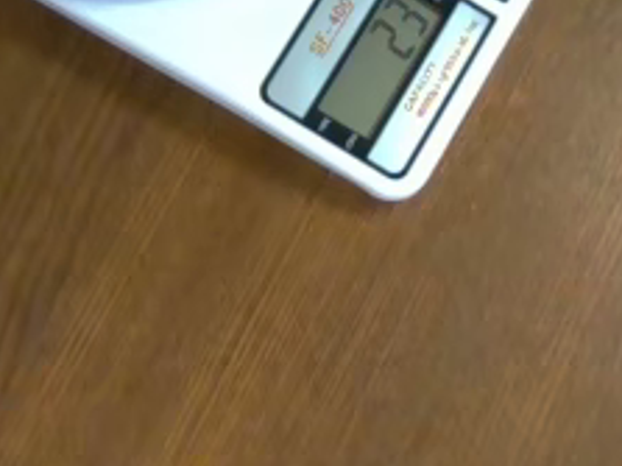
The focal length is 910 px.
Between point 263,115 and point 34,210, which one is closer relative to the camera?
point 263,115

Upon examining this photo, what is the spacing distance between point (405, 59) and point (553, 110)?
5.8cm

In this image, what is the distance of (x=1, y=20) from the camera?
33.2 cm

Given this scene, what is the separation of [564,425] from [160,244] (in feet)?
0.496

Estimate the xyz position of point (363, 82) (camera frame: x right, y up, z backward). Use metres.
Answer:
(0.018, 0.050, -0.303)

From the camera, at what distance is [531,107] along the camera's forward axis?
31.8cm

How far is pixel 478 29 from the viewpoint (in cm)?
30.7

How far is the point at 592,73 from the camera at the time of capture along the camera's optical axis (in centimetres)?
31.9

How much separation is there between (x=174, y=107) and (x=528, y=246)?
133mm

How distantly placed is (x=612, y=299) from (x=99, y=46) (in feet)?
0.659

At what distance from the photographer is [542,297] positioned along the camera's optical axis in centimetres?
30.7

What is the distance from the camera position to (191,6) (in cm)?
30.3

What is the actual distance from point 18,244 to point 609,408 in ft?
0.687

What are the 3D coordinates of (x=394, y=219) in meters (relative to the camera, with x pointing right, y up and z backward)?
(0.030, 0.005, -0.314)

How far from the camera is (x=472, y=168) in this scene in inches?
12.42

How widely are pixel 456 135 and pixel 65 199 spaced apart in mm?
137

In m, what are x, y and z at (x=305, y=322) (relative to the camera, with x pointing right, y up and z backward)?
(-0.001, -0.030, -0.310)

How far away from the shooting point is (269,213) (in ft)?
1.038

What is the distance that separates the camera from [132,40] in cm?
30.4
